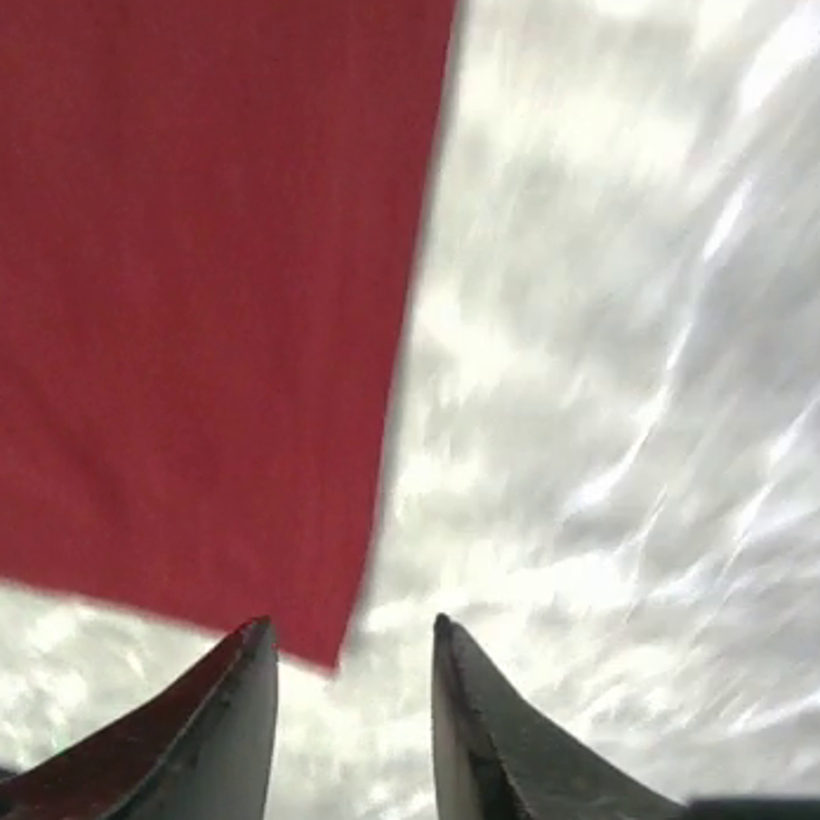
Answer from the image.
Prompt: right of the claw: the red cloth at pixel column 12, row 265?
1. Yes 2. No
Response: 2

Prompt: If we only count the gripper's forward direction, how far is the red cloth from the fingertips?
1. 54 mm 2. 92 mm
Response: 2

